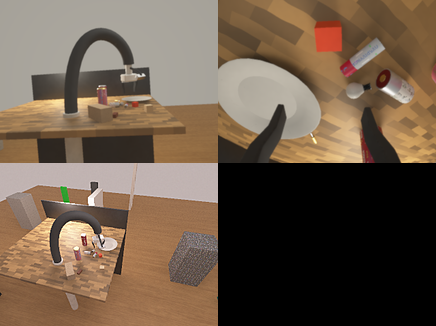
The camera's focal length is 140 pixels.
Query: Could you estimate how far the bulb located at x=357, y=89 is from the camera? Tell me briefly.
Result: Looks like 0.203 meters.
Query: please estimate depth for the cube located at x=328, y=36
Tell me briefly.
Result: Maybe 0.147 meters.
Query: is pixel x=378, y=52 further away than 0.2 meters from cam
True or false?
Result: False.
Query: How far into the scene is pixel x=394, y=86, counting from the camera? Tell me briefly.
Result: Around 0.182 meters.
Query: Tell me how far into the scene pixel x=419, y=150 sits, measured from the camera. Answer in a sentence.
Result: I'd say 0.416 meters.
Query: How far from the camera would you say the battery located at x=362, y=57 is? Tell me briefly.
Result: Around 0.174 meters.
